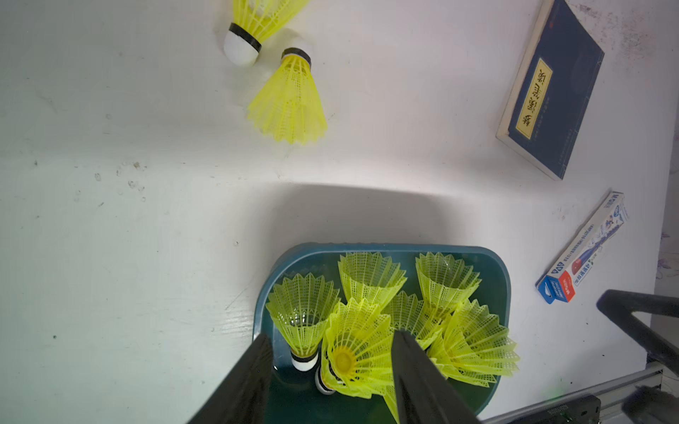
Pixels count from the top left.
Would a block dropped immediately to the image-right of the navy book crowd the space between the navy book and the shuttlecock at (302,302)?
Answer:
no
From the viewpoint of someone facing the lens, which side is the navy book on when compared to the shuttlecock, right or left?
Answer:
left
